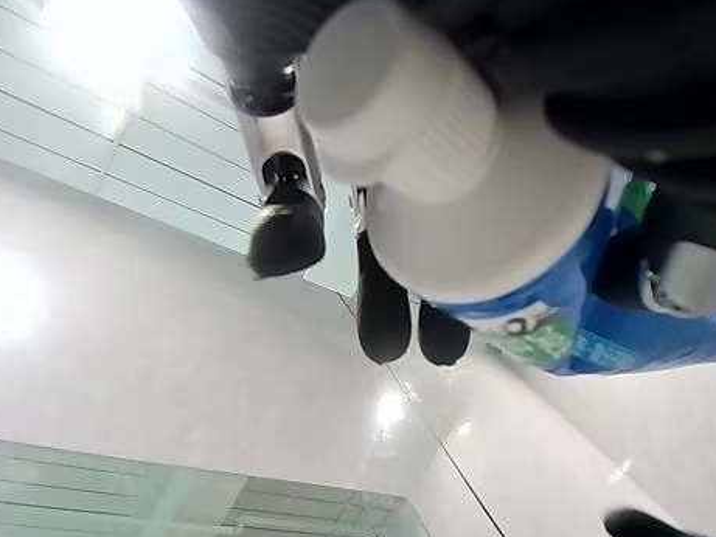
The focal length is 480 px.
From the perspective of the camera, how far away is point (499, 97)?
0.073 m

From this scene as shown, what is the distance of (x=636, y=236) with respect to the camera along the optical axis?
8.9 centimetres

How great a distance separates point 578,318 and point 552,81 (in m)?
0.063

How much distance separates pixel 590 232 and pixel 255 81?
78mm

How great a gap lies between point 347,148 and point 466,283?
32 mm

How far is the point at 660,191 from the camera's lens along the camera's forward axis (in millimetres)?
75

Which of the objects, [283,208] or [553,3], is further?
[283,208]

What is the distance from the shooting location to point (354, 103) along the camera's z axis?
67mm

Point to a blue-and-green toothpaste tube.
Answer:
(536, 280)

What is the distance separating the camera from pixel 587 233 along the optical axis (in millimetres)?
85

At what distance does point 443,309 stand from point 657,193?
0.145ft

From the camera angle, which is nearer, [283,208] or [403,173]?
[403,173]

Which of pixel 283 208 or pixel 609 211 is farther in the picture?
pixel 283 208

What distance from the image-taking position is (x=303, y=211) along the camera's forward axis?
129 mm

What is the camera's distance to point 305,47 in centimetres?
8.1

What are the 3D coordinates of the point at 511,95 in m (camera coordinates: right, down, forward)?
(0.023, -0.026, 0.071)

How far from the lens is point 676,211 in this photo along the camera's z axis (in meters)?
0.075

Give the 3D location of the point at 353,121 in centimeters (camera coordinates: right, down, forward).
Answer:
(0.0, -2.0, 6.8)
